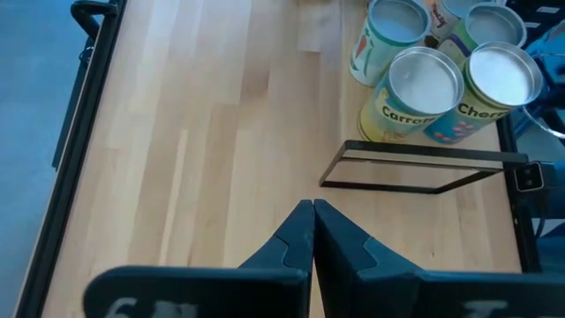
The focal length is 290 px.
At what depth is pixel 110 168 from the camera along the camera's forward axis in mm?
461

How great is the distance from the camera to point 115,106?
0.492 meters

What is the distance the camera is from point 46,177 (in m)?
1.219

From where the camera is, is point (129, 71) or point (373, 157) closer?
point (373, 157)

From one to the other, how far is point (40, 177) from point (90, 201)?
3.544 ft

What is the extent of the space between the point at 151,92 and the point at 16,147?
4.005 ft

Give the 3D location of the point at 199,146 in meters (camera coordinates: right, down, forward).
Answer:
(-0.145, -0.027, 0.480)

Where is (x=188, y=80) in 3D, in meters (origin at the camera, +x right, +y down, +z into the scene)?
(-0.175, -0.148, 0.516)

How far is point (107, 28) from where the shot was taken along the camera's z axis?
0.523m

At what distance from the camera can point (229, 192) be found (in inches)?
18.14

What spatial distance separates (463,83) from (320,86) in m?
0.298

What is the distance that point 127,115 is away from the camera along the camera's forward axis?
48.9cm

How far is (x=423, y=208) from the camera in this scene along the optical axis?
0.471 meters

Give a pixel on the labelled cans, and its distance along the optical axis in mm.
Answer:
(415,93), 254 mm

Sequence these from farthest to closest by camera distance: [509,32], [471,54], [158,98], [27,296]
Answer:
1. [158,98]
2. [27,296]
3. [509,32]
4. [471,54]

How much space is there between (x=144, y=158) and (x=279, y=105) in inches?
9.66

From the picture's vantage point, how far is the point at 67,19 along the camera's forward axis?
1.496m
